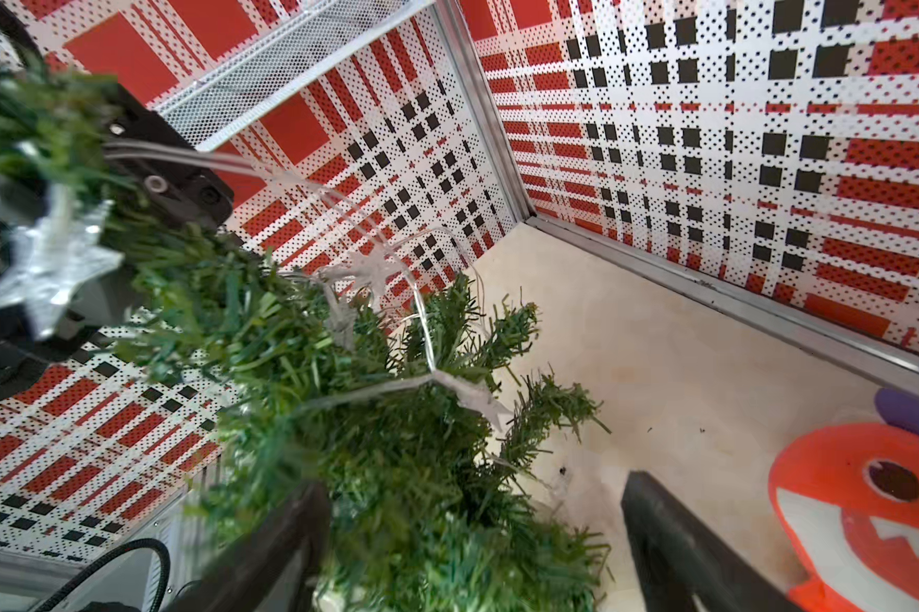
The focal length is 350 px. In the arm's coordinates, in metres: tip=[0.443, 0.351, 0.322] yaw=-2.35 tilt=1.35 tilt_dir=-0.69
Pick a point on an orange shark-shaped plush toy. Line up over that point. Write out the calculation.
Orange shark-shaped plush toy: at (869, 486)
Where the gripper would land: below the picture
Offset right in the picture ≈ 0.181 m
Offset up in the picture ≈ 0.059 m
Picture right, in the arm's axes = (cos(yaw), sin(yaw)) = (cos(-2.35), sin(-2.35)) = (-0.703, -0.711)
Picture up, in the arm's axes = (-sin(yaw), cos(yaw)) = (0.711, -0.703)
Move = offset right × picture right + offset up × picture up = 0.181 × (-0.703, -0.711) + 0.059 × (0.711, -0.703) = (-0.085, -0.170) m
New position = tip + move = (0.443, 0.351) + (-0.085, -0.170) = (0.358, 0.181) m
Distance to move = √((-0.085)² + (-0.170)²) = 0.190 m
Lined up already (within 0.02 m)? 0.190 ≥ 0.02, so no
